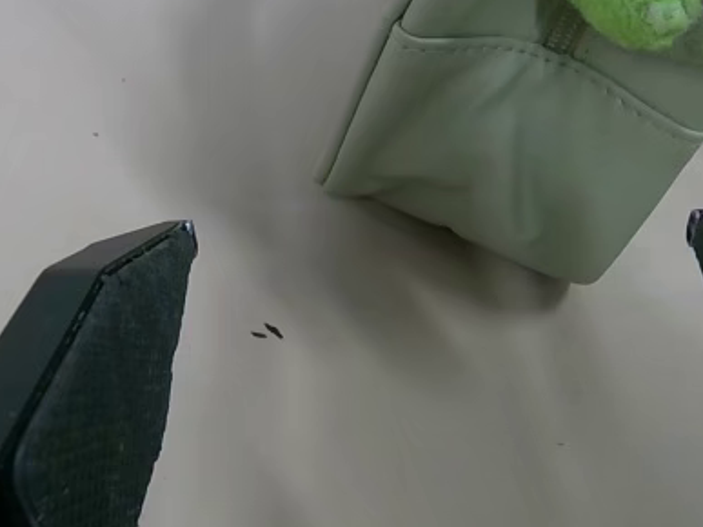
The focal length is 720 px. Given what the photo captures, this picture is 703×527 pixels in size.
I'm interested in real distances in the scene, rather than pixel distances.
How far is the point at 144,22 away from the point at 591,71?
0.170m

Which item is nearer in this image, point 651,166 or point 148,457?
point 148,457

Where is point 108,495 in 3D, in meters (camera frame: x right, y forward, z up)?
(-0.024, 0.074, -0.023)

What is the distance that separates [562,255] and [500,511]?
71 mm

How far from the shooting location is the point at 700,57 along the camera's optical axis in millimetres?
149

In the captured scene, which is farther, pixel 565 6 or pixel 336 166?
pixel 336 166

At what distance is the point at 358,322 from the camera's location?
203 mm

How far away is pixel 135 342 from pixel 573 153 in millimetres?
135

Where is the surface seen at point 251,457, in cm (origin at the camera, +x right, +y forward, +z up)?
(-2.3, 17.3, -4.5)

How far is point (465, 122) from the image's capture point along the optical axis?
0.184 meters

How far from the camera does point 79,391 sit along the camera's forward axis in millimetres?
69

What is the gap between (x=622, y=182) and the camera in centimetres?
18.6

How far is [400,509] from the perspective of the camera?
17.3 cm

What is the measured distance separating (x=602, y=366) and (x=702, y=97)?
84mm

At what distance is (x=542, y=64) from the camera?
0.171 m

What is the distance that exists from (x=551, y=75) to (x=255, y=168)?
0.099m

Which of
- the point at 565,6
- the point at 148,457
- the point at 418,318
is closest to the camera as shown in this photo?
the point at 148,457

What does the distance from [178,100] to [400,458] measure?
0.453 ft

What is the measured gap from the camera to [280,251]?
0.695 feet

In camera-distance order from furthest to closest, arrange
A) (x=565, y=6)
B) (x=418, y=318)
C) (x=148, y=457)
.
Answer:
(x=418, y=318) > (x=565, y=6) > (x=148, y=457)

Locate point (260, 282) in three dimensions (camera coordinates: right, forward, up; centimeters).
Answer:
(-2.5, 20.4, -0.5)

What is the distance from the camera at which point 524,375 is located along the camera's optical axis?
8.05 inches
